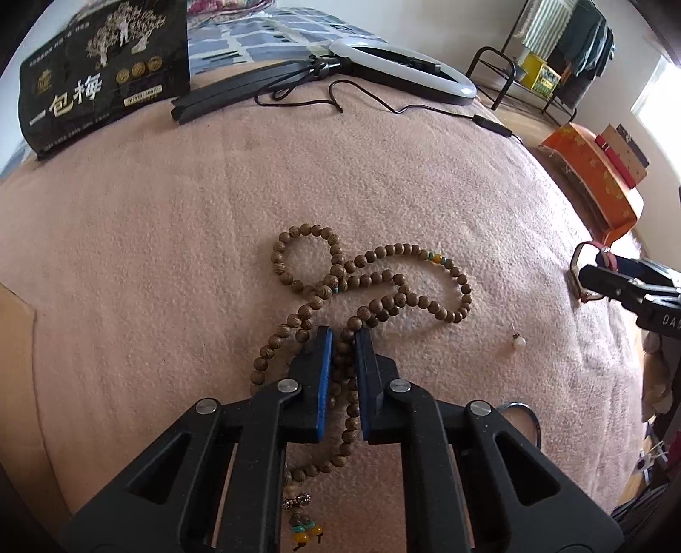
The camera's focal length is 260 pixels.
[request] What distance is the point at (x=433, y=384) from the camera at in centimetres?
[reply] Around 12cm
[request] Of the two, the point at (x=403, y=80) and the point at (x=536, y=310), which is closest to the camera?
[reply] The point at (x=536, y=310)
[request] What's the camera's distance to the point at (x=382, y=431) in centimetres?
[reply] Around 6cm
[request] Give me the range from the camera to the point at (x=441, y=393). In centimetres, please.
[reply] Around 12cm
[request] How far away from the viewer does the point at (x=307, y=139) sit in centimetres?
[reply] Around 19cm
[request] How much distance separates the camera from the point at (x=146, y=173) in centimetres?
[reply] Around 15cm
